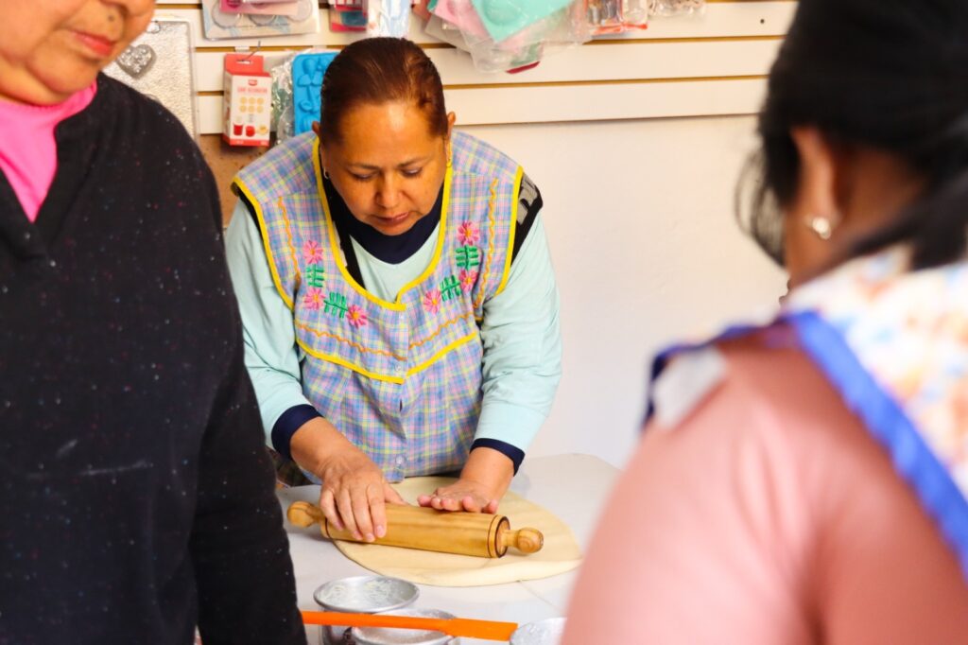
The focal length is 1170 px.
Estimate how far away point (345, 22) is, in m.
2.631
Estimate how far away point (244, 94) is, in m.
2.555
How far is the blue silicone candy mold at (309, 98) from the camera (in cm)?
256.2
